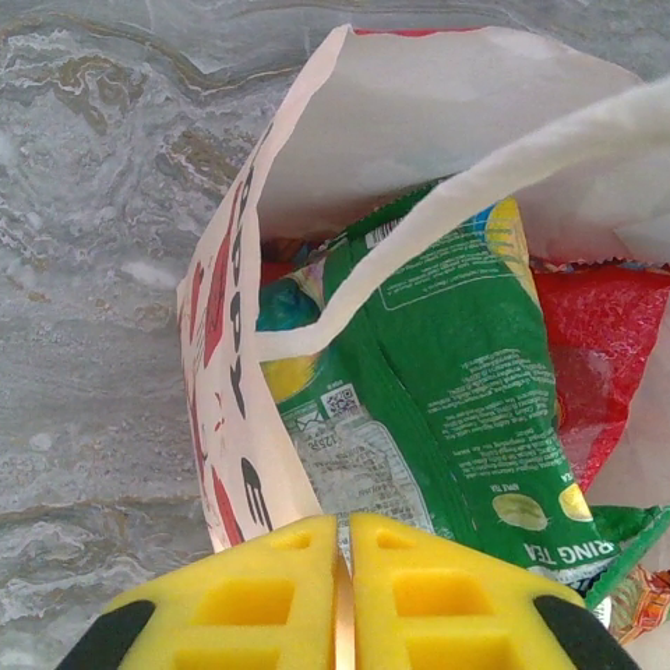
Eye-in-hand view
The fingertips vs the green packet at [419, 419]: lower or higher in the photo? lower
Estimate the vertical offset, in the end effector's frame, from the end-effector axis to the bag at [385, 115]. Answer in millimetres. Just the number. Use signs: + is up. 62
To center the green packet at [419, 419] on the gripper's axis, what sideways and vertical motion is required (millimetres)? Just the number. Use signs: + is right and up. [25, -25]
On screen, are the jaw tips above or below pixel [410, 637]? above
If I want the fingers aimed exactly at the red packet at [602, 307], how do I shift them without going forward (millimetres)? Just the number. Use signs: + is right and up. [88, 1]
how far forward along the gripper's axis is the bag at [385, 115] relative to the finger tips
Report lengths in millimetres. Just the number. 95
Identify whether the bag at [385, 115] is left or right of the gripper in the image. right
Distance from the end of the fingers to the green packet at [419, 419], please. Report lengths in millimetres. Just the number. 83
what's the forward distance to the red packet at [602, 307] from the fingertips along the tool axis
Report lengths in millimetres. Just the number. 102
